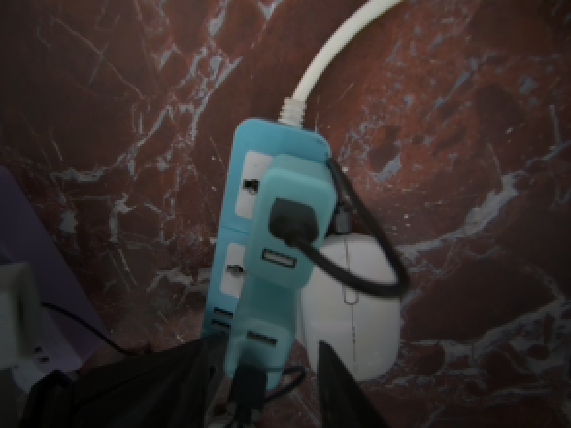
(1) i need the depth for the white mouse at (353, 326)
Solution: About 14.3 centimeters from the camera.
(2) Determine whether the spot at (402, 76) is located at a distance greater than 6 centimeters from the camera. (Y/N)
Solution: Y
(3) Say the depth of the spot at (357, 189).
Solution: I'd estimate 15.5 centimeters.
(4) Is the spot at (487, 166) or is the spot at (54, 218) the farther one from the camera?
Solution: I think the spot at (54, 218).
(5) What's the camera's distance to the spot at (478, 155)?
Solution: Maybe 14.6 centimeters.
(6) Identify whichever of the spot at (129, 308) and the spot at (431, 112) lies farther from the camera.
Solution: The more distant is the spot at (129, 308).
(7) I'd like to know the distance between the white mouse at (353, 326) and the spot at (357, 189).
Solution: Straight line: 7.6 centimeters.
